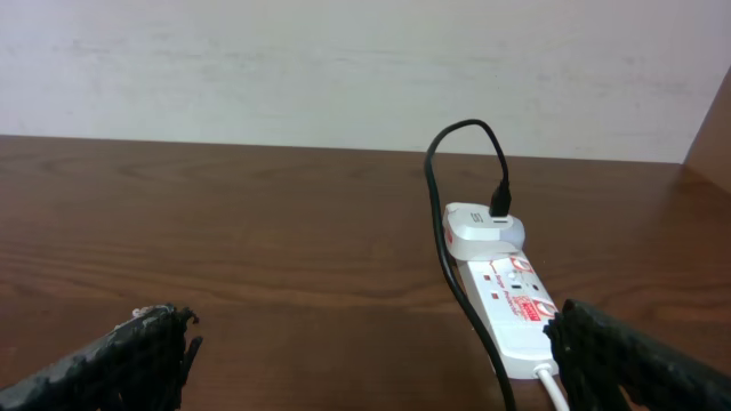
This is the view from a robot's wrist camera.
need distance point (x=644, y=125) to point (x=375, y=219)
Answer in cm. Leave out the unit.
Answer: 50.0
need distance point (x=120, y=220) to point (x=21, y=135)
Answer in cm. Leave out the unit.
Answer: 37.1
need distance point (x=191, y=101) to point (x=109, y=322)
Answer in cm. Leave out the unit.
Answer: 38.8
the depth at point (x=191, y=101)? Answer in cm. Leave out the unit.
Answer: 57.9
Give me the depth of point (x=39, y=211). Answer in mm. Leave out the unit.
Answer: 430
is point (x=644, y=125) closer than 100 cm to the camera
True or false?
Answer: true
